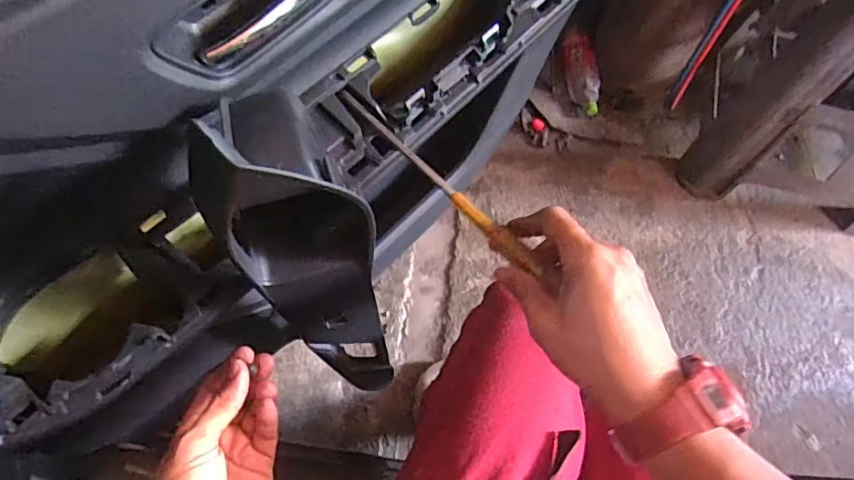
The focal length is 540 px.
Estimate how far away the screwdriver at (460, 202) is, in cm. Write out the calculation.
Edges: (338, 97), (544, 272)
Actual size across the view ~ 22.2 cm
Apparent size = sqrt((544 - 338)**2 + (272 - 97)**2) = 270 px
Depth = focal length * actual size / apparent size = 540 * 22.2 / 270 = 44.4 cm
